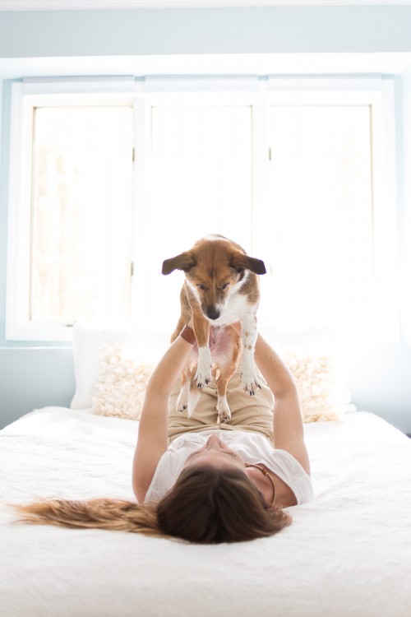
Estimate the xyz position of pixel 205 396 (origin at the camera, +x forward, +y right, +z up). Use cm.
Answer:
(199, 0, -32)

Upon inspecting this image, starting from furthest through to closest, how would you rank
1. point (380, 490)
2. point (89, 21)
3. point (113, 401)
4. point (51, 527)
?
1. point (89, 21)
2. point (113, 401)
3. point (380, 490)
4. point (51, 527)

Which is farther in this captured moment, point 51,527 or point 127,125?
point 127,125

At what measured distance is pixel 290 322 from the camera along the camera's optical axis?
320 cm

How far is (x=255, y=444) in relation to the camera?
1409mm

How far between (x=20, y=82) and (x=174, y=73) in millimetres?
940

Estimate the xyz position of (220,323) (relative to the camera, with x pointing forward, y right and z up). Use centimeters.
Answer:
(125, 3, -3)

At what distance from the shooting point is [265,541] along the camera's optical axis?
102 cm

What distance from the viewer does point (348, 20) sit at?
2.98m

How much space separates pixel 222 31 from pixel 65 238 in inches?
58.4

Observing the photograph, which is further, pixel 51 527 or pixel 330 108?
pixel 330 108

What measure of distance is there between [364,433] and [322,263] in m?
1.36

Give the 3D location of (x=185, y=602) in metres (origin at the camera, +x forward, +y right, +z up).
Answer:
(0.83, -0.03, -0.44)

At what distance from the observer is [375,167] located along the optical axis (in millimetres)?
3289

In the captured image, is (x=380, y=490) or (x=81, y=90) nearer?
(x=380, y=490)

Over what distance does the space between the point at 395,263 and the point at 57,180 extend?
208 centimetres

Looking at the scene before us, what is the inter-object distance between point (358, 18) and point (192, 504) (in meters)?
2.89

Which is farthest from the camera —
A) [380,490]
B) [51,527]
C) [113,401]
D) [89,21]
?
[89,21]

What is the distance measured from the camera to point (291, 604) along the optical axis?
0.83 meters

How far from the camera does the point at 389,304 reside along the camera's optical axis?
3158 millimetres

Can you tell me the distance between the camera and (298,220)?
3289mm

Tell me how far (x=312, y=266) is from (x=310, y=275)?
5cm

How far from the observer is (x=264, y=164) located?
10.6ft
